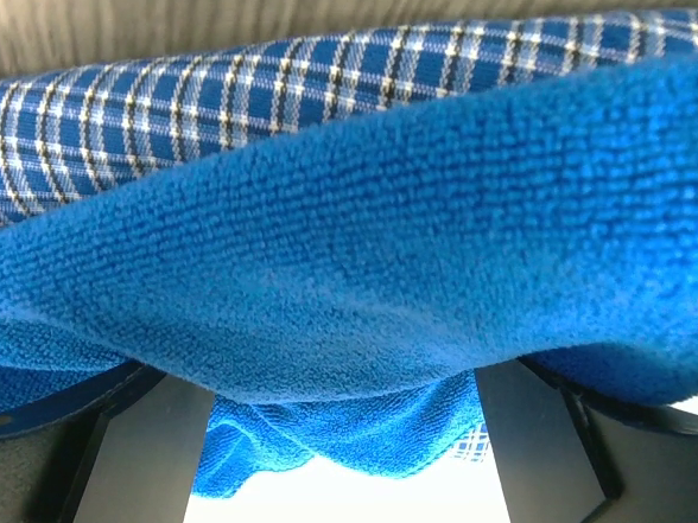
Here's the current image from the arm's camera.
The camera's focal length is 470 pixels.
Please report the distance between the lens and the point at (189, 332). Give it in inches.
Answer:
Approximately 3.4 in.
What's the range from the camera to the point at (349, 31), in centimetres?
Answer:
Approximately 7.5 cm.
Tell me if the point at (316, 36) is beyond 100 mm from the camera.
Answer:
No.
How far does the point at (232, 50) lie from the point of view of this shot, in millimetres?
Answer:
Approximately 76 mm.
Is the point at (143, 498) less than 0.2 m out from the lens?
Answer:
Yes.
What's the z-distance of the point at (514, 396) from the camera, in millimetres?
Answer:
Approximately 109 mm.
